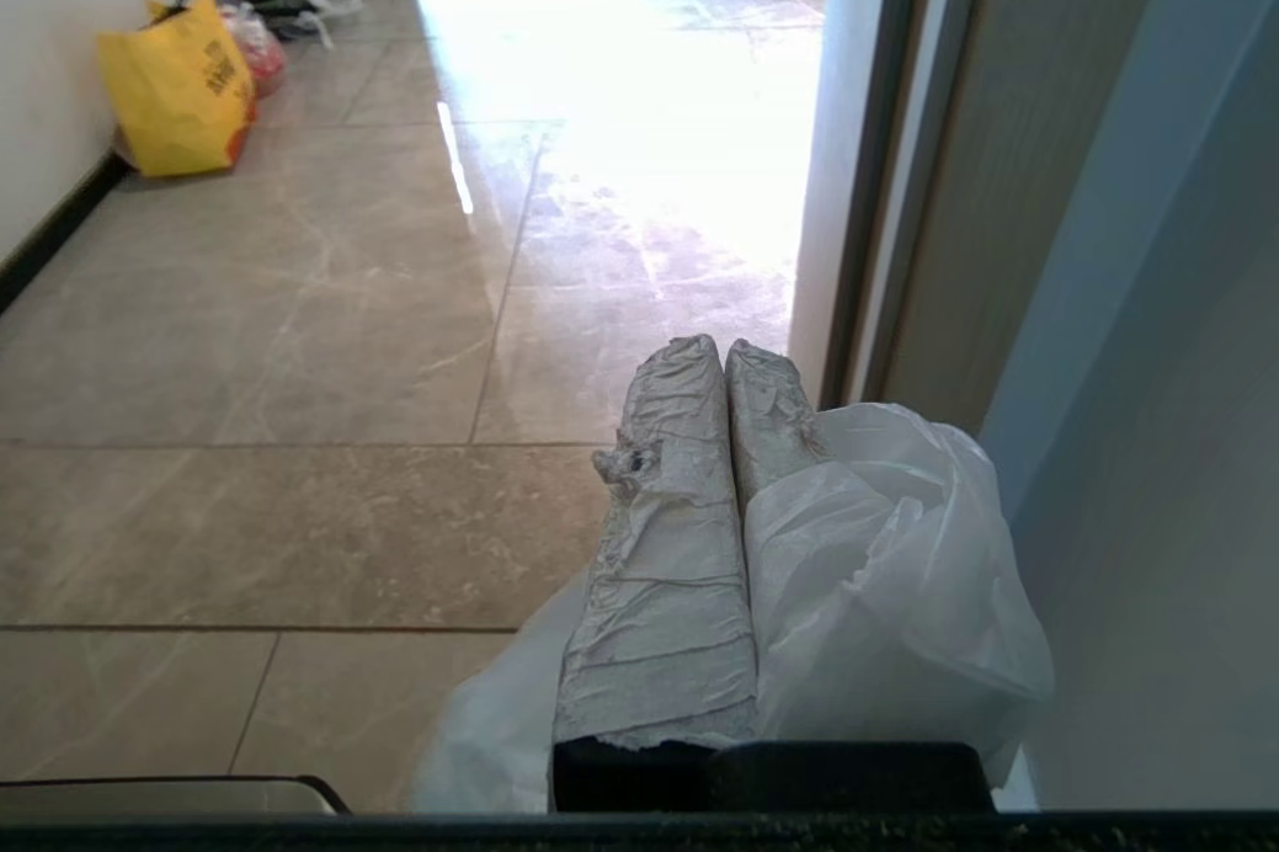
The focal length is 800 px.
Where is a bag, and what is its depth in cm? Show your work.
Location: (175, 72)
Opposite edges: (118, 119), (246, 68)
Span in the image = √((246 − 118)² + (119 − 68)²) = 138 px
Physical span ≈ 25.2 cm
Distance = focal length × physical span ÷ span in the image = 800 × 25.2 ÷ 138 = 146.1 cm
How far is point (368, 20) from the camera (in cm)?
195.2
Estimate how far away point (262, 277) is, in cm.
125.4
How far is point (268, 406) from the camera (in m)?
1.059
